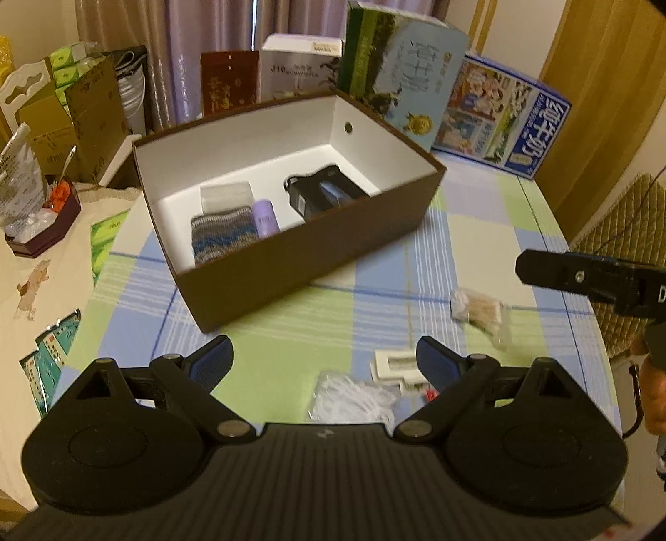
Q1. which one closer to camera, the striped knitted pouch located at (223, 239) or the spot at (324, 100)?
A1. striped knitted pouch located at (223, 239)

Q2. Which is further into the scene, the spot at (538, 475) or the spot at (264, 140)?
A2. spot at (264, 140)

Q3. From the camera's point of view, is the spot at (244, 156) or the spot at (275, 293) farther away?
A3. spot at (244, 156)

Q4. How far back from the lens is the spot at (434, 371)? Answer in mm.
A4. 117

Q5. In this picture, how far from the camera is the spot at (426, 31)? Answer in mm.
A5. 369

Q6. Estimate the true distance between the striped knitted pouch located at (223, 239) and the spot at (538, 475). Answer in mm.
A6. 375

